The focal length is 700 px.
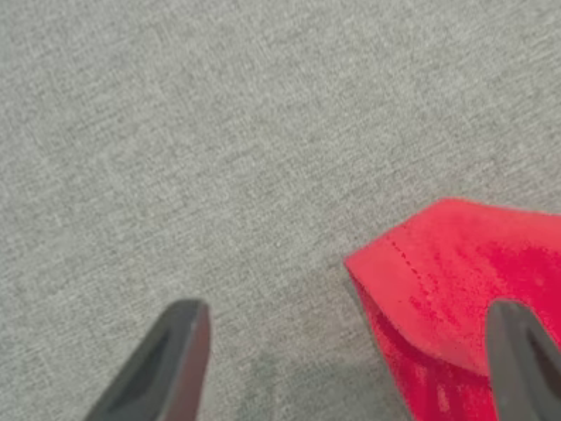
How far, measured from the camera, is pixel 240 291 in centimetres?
20.8

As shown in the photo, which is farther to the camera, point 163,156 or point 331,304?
point 163,156

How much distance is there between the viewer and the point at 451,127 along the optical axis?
8.54 inches

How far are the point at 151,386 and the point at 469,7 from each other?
186 mm

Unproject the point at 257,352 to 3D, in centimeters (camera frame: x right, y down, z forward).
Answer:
(-0.6, 4.2, 20.2)

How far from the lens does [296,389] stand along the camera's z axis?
198mm

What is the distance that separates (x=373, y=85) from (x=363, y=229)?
48 mm

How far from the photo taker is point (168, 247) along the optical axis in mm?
214

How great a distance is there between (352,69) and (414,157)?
3.6cm

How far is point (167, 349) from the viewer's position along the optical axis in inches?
3.64

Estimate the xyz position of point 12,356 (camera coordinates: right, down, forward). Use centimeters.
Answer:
(-8.1, 4.4, 20.9)

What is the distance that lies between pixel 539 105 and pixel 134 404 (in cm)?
17.6

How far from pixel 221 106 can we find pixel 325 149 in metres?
0.04

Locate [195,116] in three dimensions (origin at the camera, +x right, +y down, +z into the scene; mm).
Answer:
(-27, -30, 228)

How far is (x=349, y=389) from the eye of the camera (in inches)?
7.72

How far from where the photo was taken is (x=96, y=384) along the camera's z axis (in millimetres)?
204

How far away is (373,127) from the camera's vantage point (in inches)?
8.65

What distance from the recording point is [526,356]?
0.09 metres

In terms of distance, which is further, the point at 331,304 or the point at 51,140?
the point at 51,140

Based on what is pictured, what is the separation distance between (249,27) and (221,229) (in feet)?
0.23
